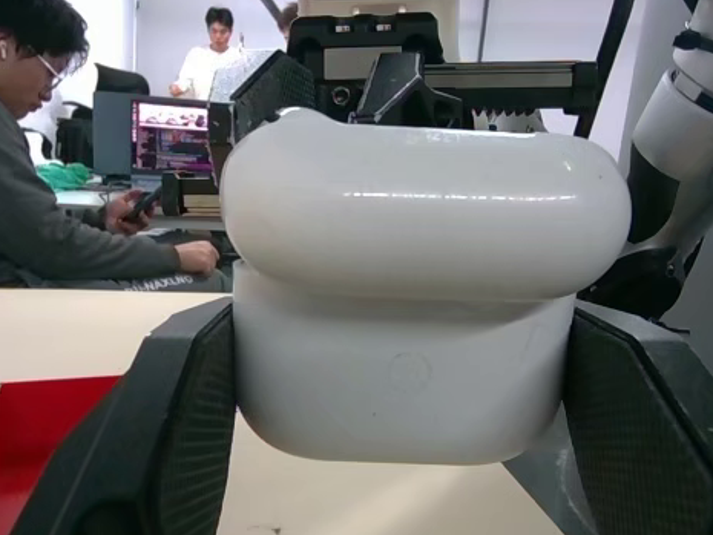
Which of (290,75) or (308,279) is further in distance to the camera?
(290,75)

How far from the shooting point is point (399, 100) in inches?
5.70

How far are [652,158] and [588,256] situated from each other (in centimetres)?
28.7

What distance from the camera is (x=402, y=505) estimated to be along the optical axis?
311 mm

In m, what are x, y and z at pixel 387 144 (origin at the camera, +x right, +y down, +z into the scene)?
(0.004, -0.016, 0.079)

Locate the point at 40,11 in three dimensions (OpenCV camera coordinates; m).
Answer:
(-0.547, -0.444, 1.045)

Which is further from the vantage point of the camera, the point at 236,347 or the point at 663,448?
the point at 236,347

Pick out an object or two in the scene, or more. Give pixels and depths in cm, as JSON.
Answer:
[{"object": "white case", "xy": [417, 295], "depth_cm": 8.1}]

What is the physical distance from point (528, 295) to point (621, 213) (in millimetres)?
16

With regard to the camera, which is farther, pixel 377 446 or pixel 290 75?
pixel 290 75

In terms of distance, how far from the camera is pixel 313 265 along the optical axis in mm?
77

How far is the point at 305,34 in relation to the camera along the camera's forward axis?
0.564ft

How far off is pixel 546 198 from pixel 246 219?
38 mm

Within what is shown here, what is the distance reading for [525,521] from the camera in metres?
0.309

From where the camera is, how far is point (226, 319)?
0.091 meters

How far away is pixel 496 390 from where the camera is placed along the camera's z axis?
87mm

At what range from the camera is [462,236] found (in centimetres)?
7.6
